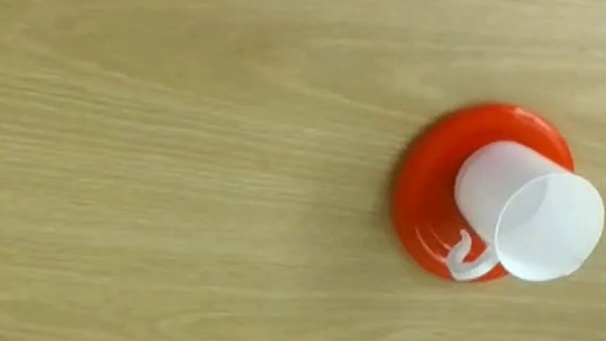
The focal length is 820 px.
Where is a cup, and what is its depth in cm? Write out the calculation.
Position in the image: (529, 205)
Edges: (457, 177), (592, 251)
Size in the image = √((592 - 457)² + (251 - 177)²) = 154 px
True size ≈ 10.3 cm
Depth = focal length · true size / size in the image = 820 · 10.3 / 154 = 54.8 cm
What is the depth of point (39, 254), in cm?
57.2
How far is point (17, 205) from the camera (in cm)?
55.4
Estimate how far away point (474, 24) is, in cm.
54.9
